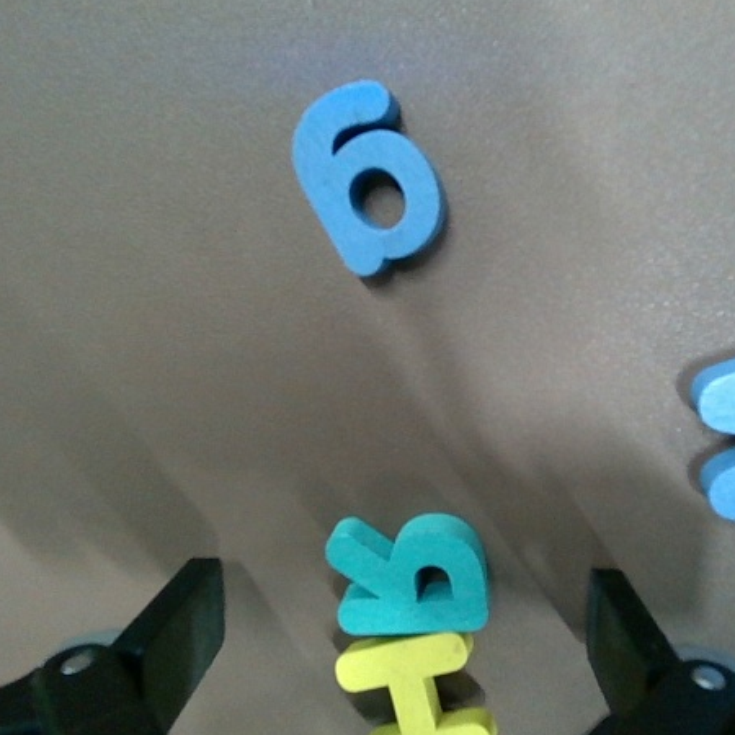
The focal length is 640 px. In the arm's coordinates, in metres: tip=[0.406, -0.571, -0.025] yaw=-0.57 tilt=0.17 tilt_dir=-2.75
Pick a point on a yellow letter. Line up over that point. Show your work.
Yellow letter: at (417, 686)
Where the gripper would land: (406, 595)
Error right in the image ≈ 0.006 m
Error up in the image ≈ -0.008 m
Image right, in the arm's axes = (cos(yaw), sin(yaw)) = (cos(-0.57), sin(-0.57)) = (0.842, -0.540)
Image up, in the arm's axes = (-sin(yaw), cos(yaw)) = (0.540, 0.842)
Move = error right × image right + error up × image up = 0.006 × (0.842, -0.540) + (-0.008) × (0.540, 0.842) = (0.001, -0.010) m
Target = tip + move = (0.406, -0.571) + (0.001, -0.010) = (0.407, -0.581) m
Distance to move = √(0.001² + (-0.010)²) = 0.010 m
Lined up already (within 0.02 m)? 0.010 < 0.02, so yes
